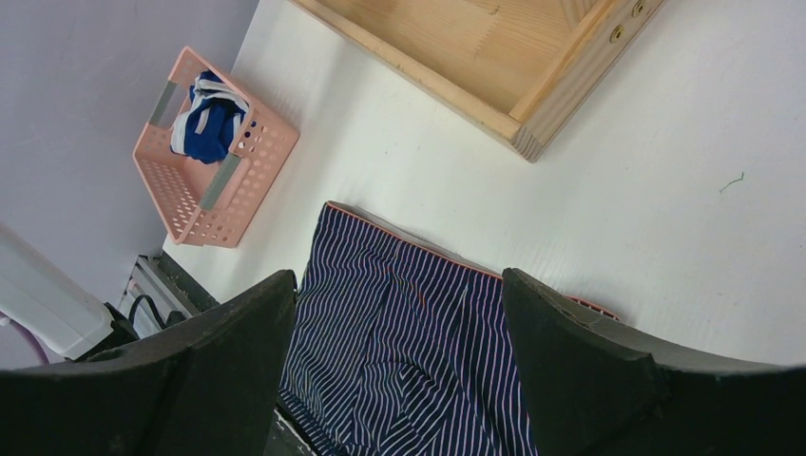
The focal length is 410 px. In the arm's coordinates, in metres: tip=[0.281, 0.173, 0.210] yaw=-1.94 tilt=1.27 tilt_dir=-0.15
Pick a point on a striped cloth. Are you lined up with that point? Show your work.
Striped cloth: at (401, 385)
Where the gripper would land, going straight down: (555, 319)
Offset right in the picture ≈ -0.134 m
Offset up in the picture ≈ -0.049 m
Picture right, in the arm's axes = (cos(yaw), sin(yaw)) = (cos(-1.94), sin(-1.94)) = (-0.361, -0.933)
Picture up, in the arm's axes = (-sin(yaw), cos(yaw)) = (0.933, -0.361)
Move = offset right · picture right + offset up · picture up = -0.134 · (-0.361, -0.933) + (-0.049) · (0.933, -0.361) = (0.003, 0.143) m
New position = tip + move = (0.281, 0.173) + (0.003, 0.143) = (0.284, 0.316) m
Length of the move = √(0.003² + 0.143²) = 0.143 m
Lined up (within 0.02 m)? 0.143 ≥ 0.02, so no
